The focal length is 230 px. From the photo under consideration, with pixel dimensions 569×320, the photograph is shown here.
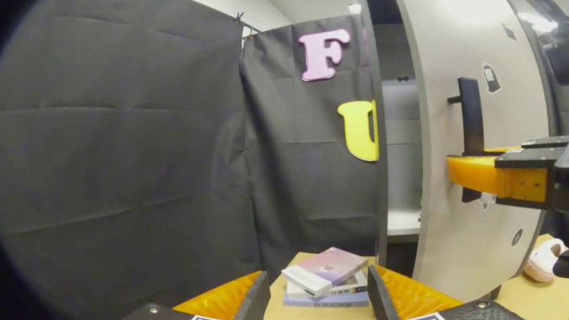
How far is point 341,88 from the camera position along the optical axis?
1005 millimetres

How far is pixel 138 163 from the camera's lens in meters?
0.726

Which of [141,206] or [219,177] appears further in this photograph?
[219,177]

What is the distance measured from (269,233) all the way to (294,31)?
124.3cm

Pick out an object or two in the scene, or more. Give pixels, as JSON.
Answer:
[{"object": "cabinet", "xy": [390, 127]}]

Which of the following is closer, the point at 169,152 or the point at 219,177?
the point at 169,152

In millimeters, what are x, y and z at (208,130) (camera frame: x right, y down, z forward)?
(-348, -148, 992)

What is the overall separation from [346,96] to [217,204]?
32.21 inches

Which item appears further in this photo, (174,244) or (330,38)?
(330,38)

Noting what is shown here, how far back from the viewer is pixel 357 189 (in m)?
0.977

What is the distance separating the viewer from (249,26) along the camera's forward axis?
1.255 metres

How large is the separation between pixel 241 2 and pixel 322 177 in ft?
6.032

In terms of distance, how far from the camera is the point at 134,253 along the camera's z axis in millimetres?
669

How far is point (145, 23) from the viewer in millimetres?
673

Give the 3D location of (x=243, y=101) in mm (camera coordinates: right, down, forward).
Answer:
(-223, -350, 1163)

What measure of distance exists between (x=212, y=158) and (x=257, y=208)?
1.203 feet

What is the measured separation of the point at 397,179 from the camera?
661 mm

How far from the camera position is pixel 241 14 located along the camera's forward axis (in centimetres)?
115.6
